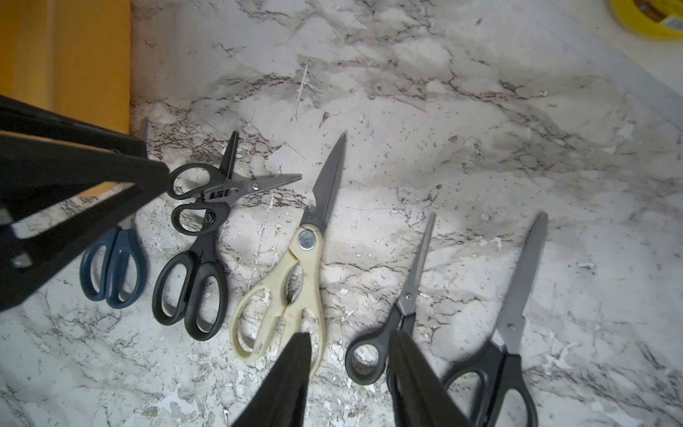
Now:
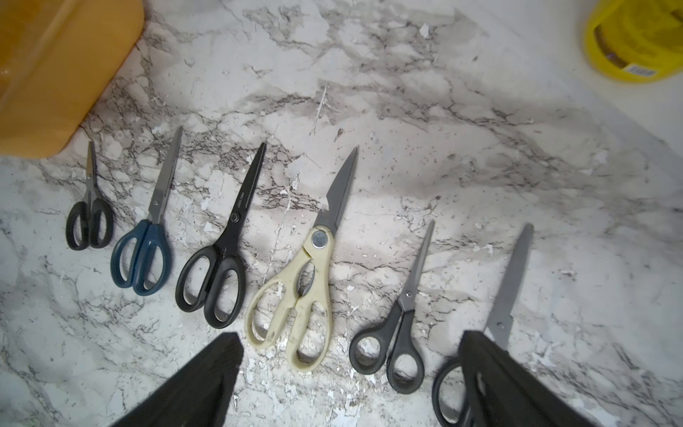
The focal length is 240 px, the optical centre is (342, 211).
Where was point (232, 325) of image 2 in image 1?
[217, 335]
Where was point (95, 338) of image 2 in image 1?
[72, 355]
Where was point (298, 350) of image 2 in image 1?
hidden
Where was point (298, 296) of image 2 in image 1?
[286, 303]
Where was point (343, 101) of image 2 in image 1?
[328, 80]
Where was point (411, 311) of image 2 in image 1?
[411, 314]
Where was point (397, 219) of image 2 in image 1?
[393, 212]
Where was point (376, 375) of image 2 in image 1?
[375, 384]
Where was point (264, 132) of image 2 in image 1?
[240, 120]
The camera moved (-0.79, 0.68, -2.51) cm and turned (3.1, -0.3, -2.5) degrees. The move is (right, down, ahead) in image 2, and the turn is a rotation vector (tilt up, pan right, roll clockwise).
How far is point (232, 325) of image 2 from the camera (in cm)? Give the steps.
Same point in image 1: (217, 335)
Lens distortion: small, but non-square pixels can throw off triangulation
Estimated depth ≈ 23.8 cm
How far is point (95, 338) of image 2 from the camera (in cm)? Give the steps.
Same point in image 1: (72, 355)
Lens distortion: small, but non-square pixels can throw off triangulation
Estimated depth ≈ 26.4 cm
